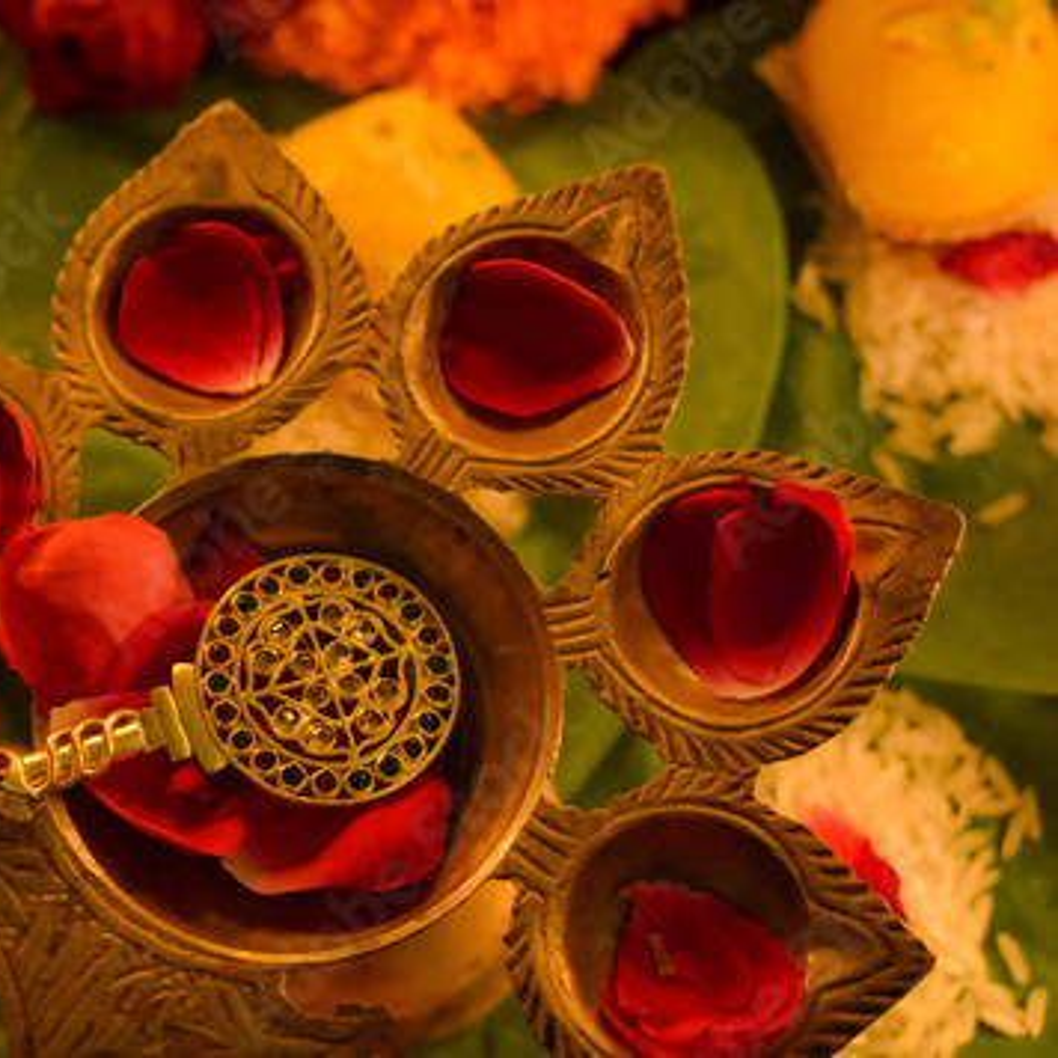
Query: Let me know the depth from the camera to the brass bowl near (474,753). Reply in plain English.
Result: About 29.9cm.
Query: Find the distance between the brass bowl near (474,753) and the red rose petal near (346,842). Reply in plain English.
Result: Best guess: 2.6cm.
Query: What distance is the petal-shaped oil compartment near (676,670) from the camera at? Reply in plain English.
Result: 30.2cm, roughly.
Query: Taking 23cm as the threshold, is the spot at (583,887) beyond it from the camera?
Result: yes
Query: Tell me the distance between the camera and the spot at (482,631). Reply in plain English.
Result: About 30.2cm.
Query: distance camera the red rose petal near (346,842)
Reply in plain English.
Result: I'd estimate 28.5cm.
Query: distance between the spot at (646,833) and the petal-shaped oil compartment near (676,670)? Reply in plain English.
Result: Looks like 2.5cm.
